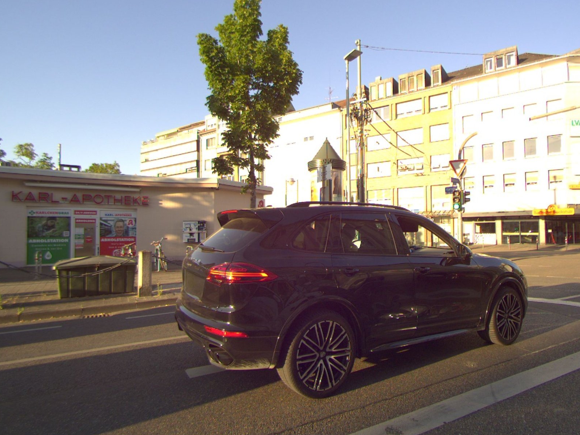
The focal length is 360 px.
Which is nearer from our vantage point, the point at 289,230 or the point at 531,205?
the point at 289,230

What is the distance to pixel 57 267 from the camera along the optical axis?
8.27 m

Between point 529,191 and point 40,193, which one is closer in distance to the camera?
point 40,193

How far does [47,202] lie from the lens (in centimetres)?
1619

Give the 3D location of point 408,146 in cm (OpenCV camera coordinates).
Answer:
(1337, -763, 3962)

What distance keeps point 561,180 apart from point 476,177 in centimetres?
706

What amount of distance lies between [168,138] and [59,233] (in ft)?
173

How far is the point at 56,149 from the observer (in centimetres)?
3898

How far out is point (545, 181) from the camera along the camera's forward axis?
31824 mm

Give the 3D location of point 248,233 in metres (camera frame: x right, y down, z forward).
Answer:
(-0.37, 0.14, 3.24)

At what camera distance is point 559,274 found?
10.9m

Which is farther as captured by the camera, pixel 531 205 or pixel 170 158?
pixel 170 158

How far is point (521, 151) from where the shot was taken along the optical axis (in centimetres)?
3303

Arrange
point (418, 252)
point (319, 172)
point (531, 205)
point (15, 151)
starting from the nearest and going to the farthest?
1. point (418, 252)
2. point (319, 172)
3. point (531, 205)
4. point (15, 151)

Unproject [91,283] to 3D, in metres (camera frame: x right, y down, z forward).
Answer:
(-4.61, 1.48, 8.59)

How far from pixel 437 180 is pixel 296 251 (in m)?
38.1

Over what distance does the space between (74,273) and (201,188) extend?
34.9 ft

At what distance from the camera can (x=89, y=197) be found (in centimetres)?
1695

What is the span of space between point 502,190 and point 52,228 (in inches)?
1411

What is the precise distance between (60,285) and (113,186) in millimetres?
9780

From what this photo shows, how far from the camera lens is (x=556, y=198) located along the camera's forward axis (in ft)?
102

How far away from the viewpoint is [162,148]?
66787 millimetres

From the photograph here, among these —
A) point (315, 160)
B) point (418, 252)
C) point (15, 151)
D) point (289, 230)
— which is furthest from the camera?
point (15, 151)
